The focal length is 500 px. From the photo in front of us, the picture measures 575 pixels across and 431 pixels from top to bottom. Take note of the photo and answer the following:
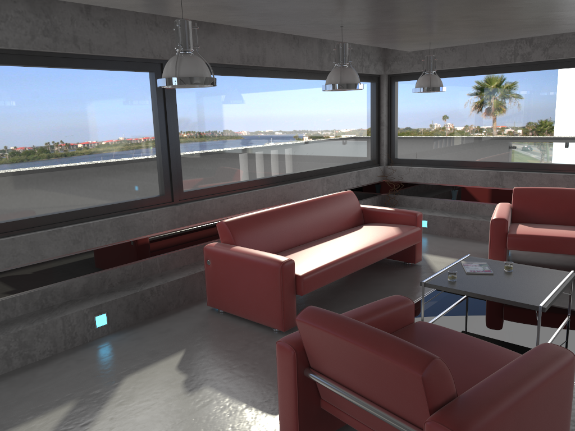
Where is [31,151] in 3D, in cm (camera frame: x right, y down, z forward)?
(-219, -54, 425)

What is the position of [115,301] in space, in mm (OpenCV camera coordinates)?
(-1545, 771, 4484)

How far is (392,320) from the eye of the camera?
3120 mm

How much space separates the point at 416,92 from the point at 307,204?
1882mm

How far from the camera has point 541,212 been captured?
6001 millimetres

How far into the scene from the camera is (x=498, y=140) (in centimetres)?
729

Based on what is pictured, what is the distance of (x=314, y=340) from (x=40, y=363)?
102 inches

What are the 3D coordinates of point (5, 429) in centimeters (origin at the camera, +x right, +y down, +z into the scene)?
(-177, 134, 312)

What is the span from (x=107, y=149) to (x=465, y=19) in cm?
349

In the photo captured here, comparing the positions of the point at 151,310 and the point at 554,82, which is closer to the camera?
the point at 151,310

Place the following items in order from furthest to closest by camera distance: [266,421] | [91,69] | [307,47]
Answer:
1. [307,47]
2. [91,69]
3. [266,421]

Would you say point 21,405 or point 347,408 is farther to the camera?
point 21,405

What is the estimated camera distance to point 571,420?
302cm

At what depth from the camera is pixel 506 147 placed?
7.24m

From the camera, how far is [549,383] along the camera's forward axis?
230 centimetres

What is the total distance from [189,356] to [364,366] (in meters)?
2.10

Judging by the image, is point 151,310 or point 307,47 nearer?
point 151,310

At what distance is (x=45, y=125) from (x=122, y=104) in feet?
2.57

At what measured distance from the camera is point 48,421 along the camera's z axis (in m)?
3.19

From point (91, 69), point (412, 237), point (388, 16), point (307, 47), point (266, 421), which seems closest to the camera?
point (266, 421)

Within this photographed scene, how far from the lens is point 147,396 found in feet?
11.3

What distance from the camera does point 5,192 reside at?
4131 millimetres

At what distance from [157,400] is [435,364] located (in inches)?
83.3
